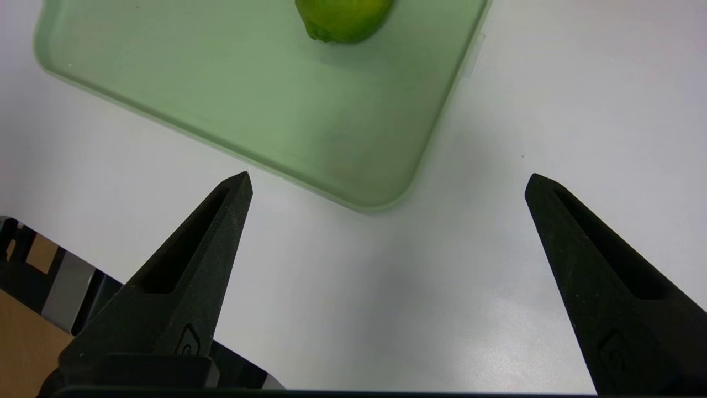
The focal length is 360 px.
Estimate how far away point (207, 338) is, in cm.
8.5
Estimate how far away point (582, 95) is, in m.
0.23
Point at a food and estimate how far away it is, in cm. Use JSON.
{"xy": [342, 21], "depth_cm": 21.9}
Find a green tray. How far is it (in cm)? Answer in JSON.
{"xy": [322, 109], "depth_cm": 26.6}
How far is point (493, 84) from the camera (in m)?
0.24
